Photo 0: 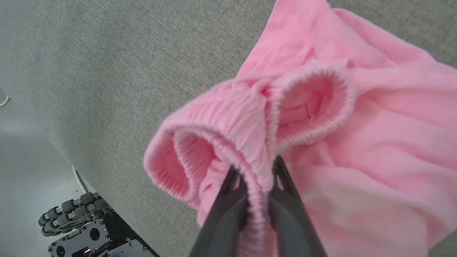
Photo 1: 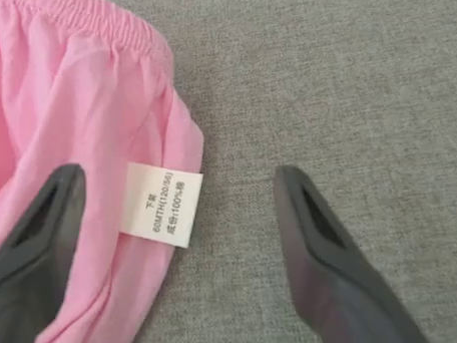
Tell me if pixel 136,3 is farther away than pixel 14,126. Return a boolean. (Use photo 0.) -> false
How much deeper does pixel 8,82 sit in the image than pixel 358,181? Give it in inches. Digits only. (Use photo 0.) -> 7.5
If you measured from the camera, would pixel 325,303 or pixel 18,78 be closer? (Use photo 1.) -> pixel 325,303
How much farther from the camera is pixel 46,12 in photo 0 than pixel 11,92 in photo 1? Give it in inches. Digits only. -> 3.9
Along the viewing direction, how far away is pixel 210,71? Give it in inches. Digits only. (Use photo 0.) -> 6.9
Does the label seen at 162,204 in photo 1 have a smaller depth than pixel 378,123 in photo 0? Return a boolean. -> false
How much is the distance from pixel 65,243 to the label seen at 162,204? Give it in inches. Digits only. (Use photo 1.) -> 2.9
